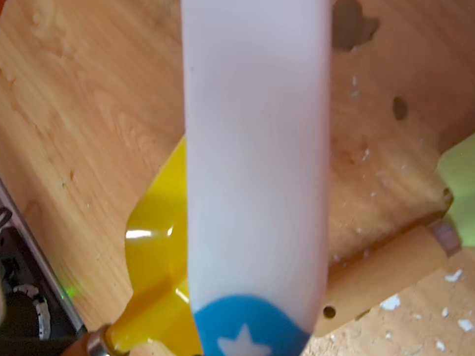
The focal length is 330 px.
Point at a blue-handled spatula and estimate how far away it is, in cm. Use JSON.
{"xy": [255, 102], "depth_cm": 7.2}
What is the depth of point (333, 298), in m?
0.176
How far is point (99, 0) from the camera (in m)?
0.312
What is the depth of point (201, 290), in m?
0.076
